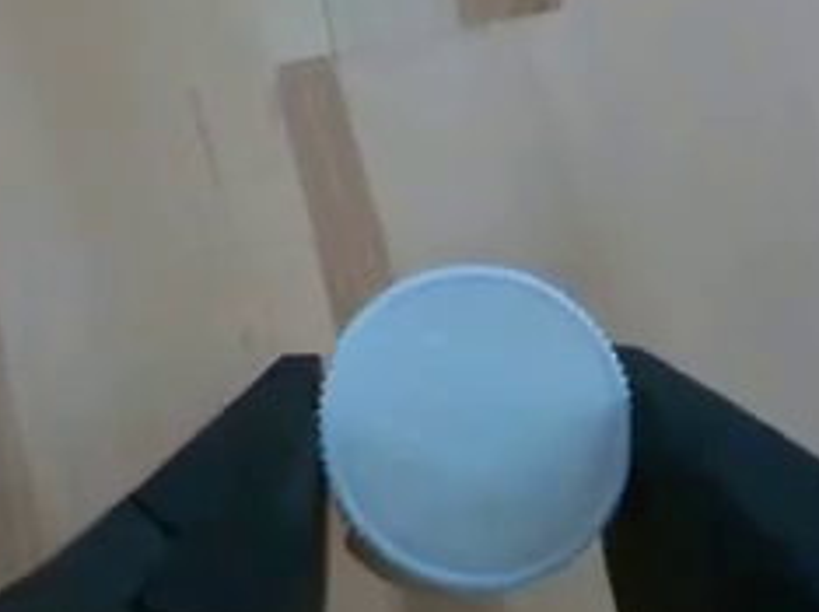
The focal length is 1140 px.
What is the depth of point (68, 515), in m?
0.152
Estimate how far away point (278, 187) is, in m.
0.162
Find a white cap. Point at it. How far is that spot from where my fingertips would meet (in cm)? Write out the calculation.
Where the fingertips would meet: pixel (452, 409), depth ≈ 11.0 cm
White cap: pixel (470, 393), depth ≈ 9.4 cm
Ahead = object depth - fingertip depth = 9.4 - 11.0 = -1.6 cm
Right of the fingertips ≈ 0.0 cm
Down from the fingertips ≈ -0.4 cm
Straight-line distance = √(ahead² + right² + down²) = √((-1.6)² + 0.0² + (-0.4)²) = 1.6 cm
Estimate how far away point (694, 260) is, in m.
0.165
